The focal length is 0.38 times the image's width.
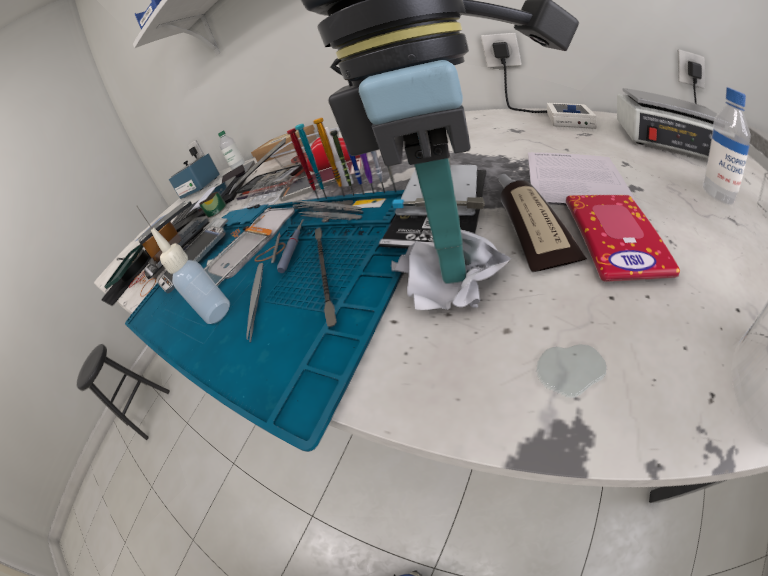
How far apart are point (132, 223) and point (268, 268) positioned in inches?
72.53

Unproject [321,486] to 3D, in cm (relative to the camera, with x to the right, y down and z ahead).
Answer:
(-20.3, 64.3, 77.9)

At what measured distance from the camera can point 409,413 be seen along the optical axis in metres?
0.157

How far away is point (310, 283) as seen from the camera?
0.268m

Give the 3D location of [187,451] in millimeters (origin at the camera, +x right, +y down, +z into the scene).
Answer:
(-890, 741, 965)

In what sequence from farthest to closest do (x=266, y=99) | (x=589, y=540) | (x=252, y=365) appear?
(x=266, y=99), (x=589, y=540), (x=252, y=365)

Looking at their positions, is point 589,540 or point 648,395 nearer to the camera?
point 648,395

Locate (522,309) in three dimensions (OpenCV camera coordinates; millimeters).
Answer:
(95, 15, 184)

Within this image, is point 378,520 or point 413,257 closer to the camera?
point 413,257

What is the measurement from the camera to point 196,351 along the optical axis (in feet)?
0.815

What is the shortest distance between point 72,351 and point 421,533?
2.030 metres

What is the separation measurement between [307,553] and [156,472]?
907 mm

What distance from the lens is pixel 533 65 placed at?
47.6 centimetres

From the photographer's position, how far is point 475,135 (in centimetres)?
46.0

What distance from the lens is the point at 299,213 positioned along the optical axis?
0.401m

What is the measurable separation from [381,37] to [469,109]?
0.688 meters

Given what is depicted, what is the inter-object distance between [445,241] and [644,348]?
0.152m

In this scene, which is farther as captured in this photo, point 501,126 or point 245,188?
point 245,188

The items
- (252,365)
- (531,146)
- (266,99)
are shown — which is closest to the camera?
(252,365)

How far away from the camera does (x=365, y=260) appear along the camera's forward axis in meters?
0.267

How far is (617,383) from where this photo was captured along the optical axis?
0.125m

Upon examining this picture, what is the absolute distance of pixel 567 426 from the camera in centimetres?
12.2

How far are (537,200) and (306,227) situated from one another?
26.7 cm
